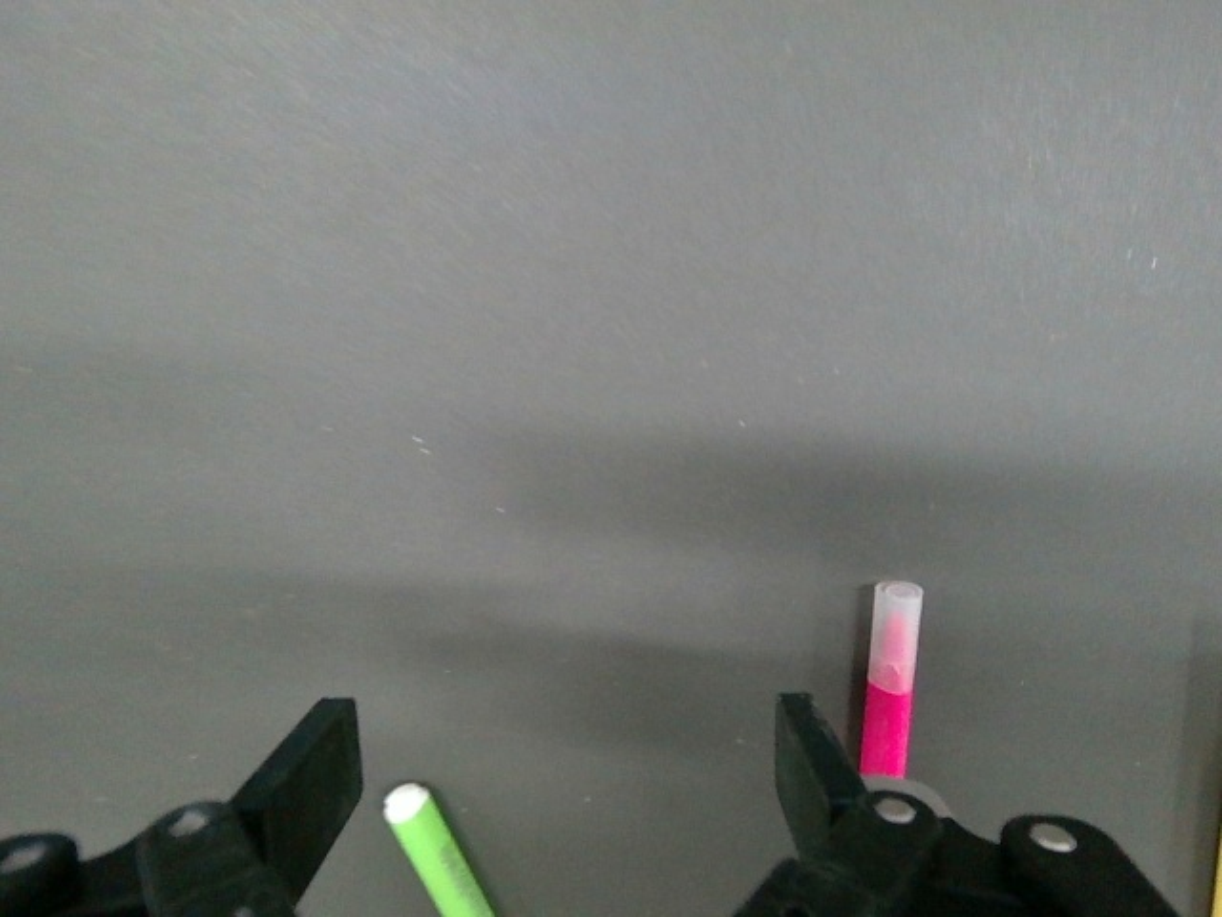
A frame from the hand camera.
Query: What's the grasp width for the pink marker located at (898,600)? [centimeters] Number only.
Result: 1.5
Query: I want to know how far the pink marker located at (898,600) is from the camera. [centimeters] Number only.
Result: 24.5
